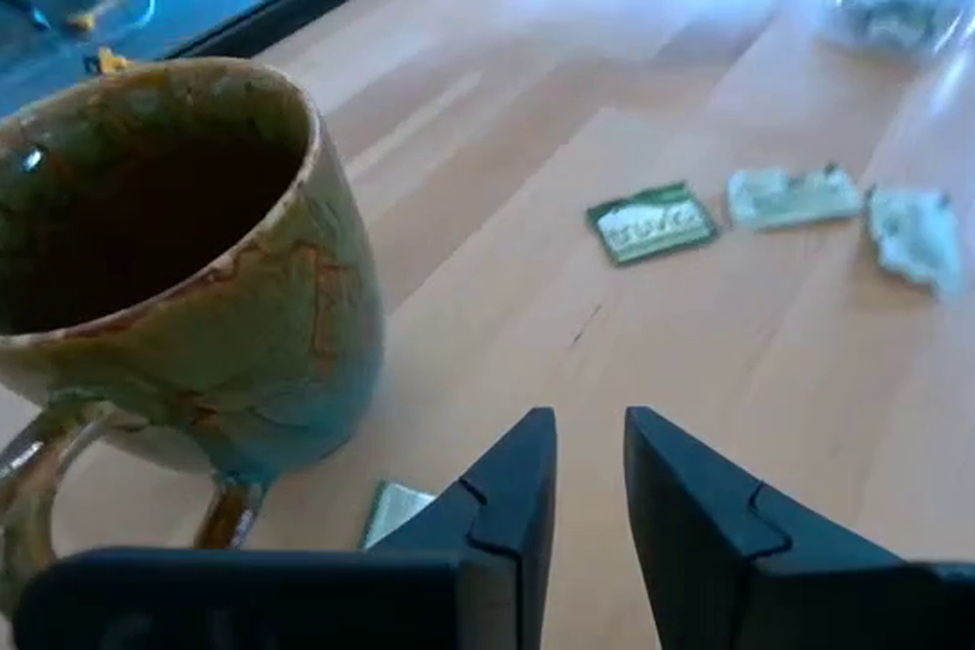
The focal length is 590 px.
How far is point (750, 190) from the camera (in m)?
0.284
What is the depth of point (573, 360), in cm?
23.4
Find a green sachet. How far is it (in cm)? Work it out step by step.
Pixel: (652, 222)
Endpoints: (600, 236), (705, 208)
Size in pixels = √((705 − 600)² + (236 − 208)²) = 109 px
Actual size ≈ 5.3 cm
Distance from the camera = focal length × actual size ÷ size in pixels = 590 × 5.3 ÷ 109 = 28.7 cm
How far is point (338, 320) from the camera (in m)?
0.157
